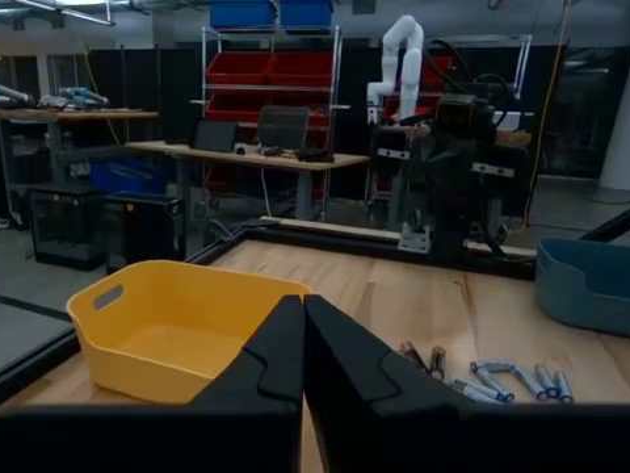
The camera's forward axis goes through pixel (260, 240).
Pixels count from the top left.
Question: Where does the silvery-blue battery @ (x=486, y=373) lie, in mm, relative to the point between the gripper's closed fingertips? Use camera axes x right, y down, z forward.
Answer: (213, 112, 307)

